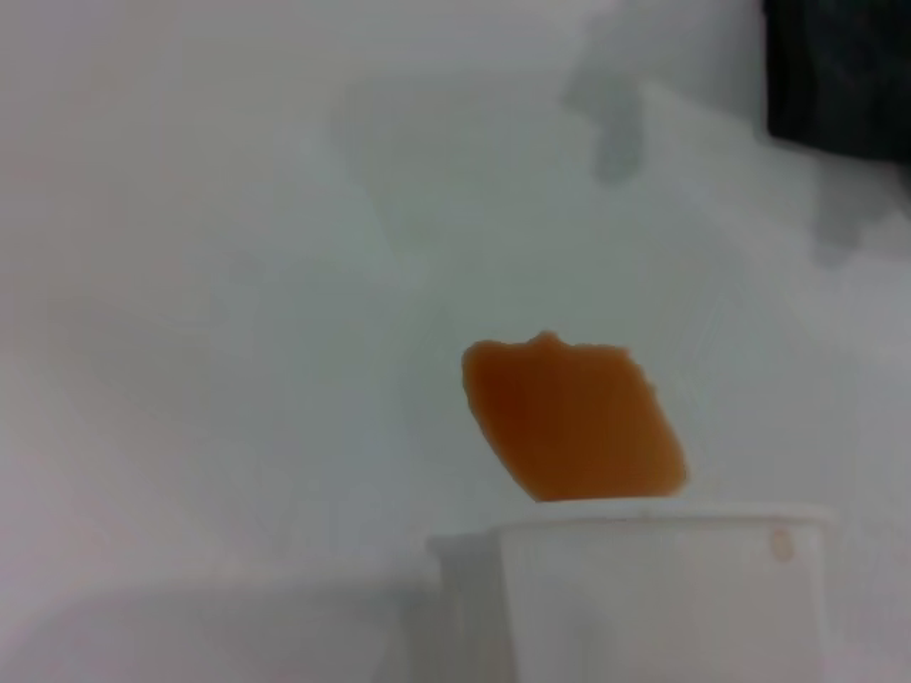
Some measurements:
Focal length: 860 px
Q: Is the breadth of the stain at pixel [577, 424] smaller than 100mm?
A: Yes.
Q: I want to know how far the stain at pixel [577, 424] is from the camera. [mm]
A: Approx. 235mm.
